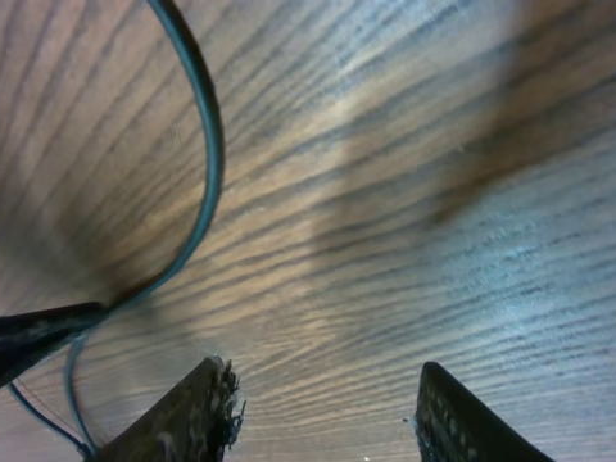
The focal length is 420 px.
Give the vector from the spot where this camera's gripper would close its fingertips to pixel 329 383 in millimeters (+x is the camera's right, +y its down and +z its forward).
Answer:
(3, 27, 72)

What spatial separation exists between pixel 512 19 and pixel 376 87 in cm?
3.2

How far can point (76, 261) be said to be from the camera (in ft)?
0.624

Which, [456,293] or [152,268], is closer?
[456,293]

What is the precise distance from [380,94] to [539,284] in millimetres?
66

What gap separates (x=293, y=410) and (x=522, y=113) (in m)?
0.155

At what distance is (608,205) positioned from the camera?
91 mm

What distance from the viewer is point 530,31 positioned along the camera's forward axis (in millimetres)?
80

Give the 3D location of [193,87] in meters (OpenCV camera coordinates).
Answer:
(-0.032, -0.040, 0.118)

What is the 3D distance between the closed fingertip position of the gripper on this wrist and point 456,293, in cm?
4.9

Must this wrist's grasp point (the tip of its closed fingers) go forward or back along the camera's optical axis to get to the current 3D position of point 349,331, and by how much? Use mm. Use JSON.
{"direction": "forward", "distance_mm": 52}

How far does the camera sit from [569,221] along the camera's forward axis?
0.097 m

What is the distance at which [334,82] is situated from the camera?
10.2cm

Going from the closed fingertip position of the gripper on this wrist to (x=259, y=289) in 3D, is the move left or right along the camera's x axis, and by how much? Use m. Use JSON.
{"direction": "left", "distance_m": 0.022}

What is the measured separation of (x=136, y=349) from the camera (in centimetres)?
21.3

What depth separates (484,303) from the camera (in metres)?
0.119

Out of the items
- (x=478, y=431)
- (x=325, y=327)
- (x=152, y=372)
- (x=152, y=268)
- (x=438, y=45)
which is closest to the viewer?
(x=478, y=431)

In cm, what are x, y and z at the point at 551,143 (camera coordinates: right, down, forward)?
(5.4, -2.0, 9.0)

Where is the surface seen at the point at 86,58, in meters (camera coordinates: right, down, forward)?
(-0.066, -0.052, 0.128)

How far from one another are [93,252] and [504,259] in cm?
16.1

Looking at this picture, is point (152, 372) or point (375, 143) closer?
point (375, 143)

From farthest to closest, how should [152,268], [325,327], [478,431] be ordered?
[152,268], [325,327], [478,431]

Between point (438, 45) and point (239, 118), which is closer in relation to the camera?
point (438, 45)

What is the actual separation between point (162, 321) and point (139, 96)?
0.338 feet

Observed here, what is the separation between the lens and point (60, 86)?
13.8 cm

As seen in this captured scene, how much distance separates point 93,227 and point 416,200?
0.131 metres

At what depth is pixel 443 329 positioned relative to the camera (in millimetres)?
130
